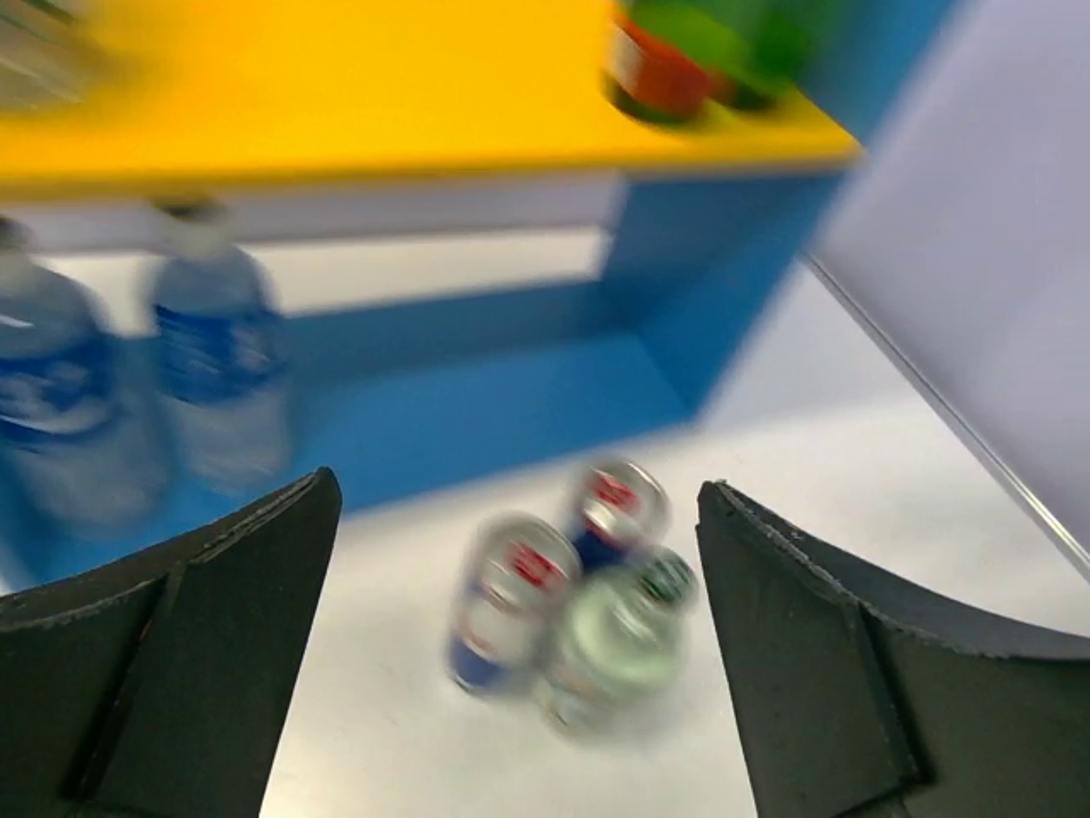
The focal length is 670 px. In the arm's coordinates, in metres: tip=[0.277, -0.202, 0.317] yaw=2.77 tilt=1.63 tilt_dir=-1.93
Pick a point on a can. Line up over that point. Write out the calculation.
Can: at (523, 566)
Going straight down, the gripper lands at: (398, 804)
Gap right in the image ~ 0.037 m
Gap up in the image ~ 0.078 m
Image right, in the arm's axes = (cos(yaw), sin(yaw)) = (cos(2.77), sin(2.77)) = (-0.932, 0.363)
Image up, in the arm's axes = (-sin(yaw), cos(yaw)) = (-0.363, -0.932)
Move = gap right * image right + gap up * image up = 0.037 * (-0.932, 0.363) + 0.078 * (-0.363, -0.932) = (-0.063, -0.059) m
Goal = tip + move = (0.277, -0.202) + (-0.063, -0.059) = (0.214, -0.261) m
Distance to move = sqrt((-0.063)**2 + (-0.059)**2) = 0.086 m
Lined up already (within 0.02 m)? 0.086 >= 0.02, so no
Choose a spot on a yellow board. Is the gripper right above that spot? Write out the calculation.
Yellow board: at (217, 92)
Going straight down, the gripper lands at: (398, 804)
Gap right in the image ~ -0.129 m
Gap up in the image ~ 0.191 m
Image right, in the arm's axes = (cos(yaw), sin(yaw)) = (cos(2.77), sin(2.77)) = (-0.932, 0.363)
Image up, in the arm's axes = (-sin(yaw), cos(yaw)) = (-0.363, -0.932)
Move = gap right * image right + gap up * image up = -0.129 * (-0.932, 0.363) + 0.191 * (-0.363, -0.932) = (0.051, -0.225) m
Goal = tip + move = (0.277, -0.202) + (0.051, -0.225) = (0.328, -0.427) m
Distance to move = sqrt(0.051**2 + (-0.225)**2) = 0.231 m
Lined up (within 0.02 m)? 0.231 >= 0.02, so no
